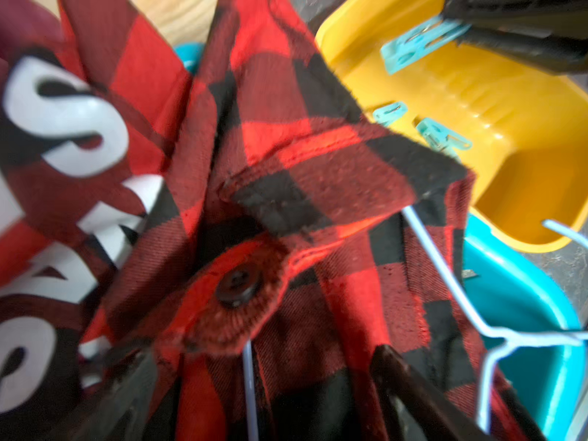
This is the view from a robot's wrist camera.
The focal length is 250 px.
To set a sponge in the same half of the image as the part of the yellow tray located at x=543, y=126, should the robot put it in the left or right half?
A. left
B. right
B. right
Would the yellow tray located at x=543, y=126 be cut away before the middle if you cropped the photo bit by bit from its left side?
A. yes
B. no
B. no
